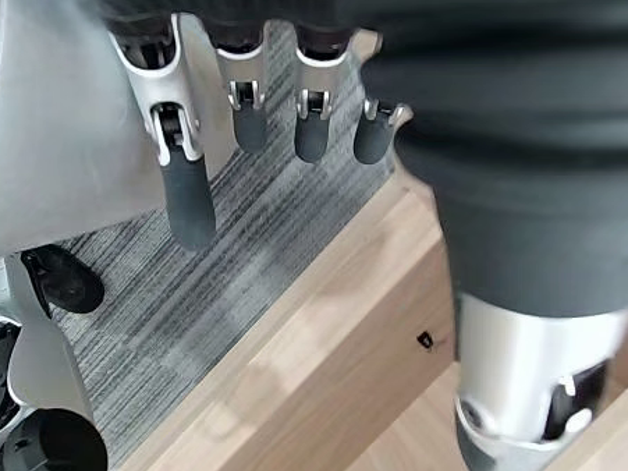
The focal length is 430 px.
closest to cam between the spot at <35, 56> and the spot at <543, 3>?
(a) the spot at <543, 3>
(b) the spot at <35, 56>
(a)
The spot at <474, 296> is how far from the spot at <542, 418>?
0.9 inches
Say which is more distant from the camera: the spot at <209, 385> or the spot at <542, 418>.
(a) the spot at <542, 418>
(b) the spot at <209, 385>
(b)
